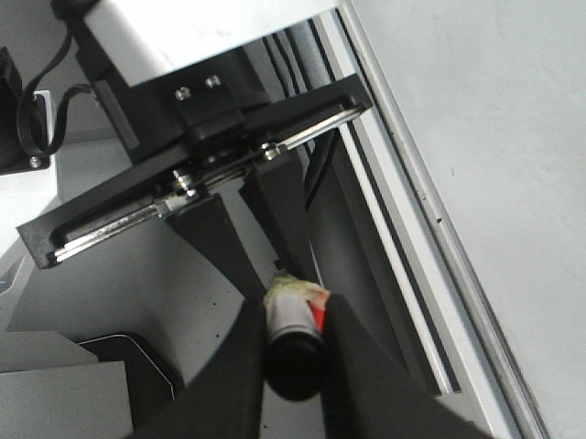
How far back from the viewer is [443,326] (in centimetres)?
34.3

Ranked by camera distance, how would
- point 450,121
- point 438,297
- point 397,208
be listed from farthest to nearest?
point 397,208
point 438,297
point 450,121

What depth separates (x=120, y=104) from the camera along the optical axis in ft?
0.559

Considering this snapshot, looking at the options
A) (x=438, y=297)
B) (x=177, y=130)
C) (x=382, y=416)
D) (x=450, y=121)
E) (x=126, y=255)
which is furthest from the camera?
(x=126, y=255)

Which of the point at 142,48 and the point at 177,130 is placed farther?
the point at 177,130

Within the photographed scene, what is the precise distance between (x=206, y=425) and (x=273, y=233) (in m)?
0.138

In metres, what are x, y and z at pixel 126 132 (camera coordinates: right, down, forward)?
(-0.064, -0.030, 0.171)

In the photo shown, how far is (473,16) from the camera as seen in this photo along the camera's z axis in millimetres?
262

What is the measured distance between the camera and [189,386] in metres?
0.074

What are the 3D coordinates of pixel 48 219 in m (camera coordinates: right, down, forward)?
(-0.094, 0.003, 0.172)

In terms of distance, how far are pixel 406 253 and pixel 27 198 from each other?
1.078ft

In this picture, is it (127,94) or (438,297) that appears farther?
(438,297)

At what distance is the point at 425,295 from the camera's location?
0.361m

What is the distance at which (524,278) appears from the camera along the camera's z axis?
258 mm

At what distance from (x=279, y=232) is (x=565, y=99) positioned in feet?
0.488

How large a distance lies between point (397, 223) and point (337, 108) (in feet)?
0.640

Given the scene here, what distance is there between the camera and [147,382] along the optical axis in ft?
2.906

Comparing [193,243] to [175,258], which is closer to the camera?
[193,243]

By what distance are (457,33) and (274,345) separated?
25.2cm

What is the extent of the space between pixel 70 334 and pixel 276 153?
1.007m

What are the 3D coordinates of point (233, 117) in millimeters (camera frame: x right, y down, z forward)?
(-23, -34, 163)

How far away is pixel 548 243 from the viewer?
0.237 meters

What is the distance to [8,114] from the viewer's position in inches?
13.49
